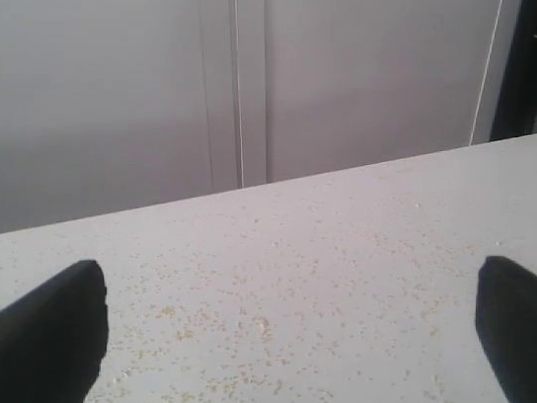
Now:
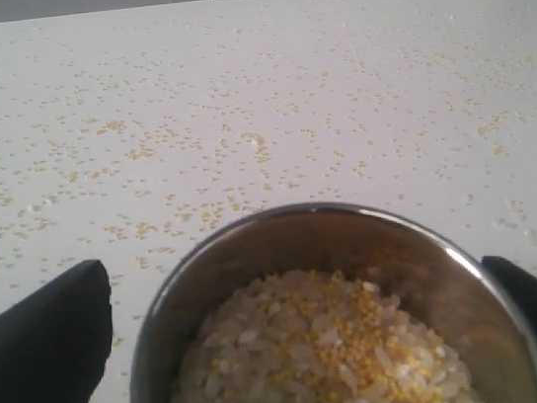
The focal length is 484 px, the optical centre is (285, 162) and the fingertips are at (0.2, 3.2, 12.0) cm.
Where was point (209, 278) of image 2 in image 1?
out of view
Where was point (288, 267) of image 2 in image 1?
out of view
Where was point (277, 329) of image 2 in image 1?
out of view
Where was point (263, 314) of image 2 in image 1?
out of view
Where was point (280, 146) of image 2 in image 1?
[279, 328]
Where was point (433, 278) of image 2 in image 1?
out of view
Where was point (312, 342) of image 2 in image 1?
out of view
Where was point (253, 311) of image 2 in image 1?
out of view
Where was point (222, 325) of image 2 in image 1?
out of view
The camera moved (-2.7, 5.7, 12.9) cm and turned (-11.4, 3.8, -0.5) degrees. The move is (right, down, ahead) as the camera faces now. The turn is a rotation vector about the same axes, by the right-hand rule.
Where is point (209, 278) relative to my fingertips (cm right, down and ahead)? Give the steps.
Same point in image 1: out of view, so can't triangulate
Depth by eye ≈ 10.1 cm
Right of the camera = (x - centre x) * depth / focal length = (209 - 285) * 10.1 / 484 = -1.6 cm
Down from the camera = (y - centre y) * depth / focal length = (278 - 162) * 10.1 / 484 = 2.4 cm
From the fingertips = (right, down, depth) - fingertips = (-1.6, 2.4, 10.1) - (0.2, 3.2, 12.0) = (-1.8, -0.8, -1.9) cm
Is that point where the fingertips would close? maybe
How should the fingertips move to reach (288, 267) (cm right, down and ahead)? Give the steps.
Same point in image 1: out of view, so can't triangulate
Depth by eye ≈ 11.3 cm
Right of the camera = (x - centre x) * depth / focal length = (288 - 285) * 11.3 / 484 = 0.1 cm
Down from the camera = (y - centre y) * depth / focal length = (267 - 162) * 11.3 / 484 = 2.5 cm
From the fingertips = (right, down, depth) - fingertips = (0.1, 2.5, 11.3) - (0.2, 3.2, 12.0) = (-0.1, -0.7, -0.7) cm
Is that point where the fingertips would close? yes
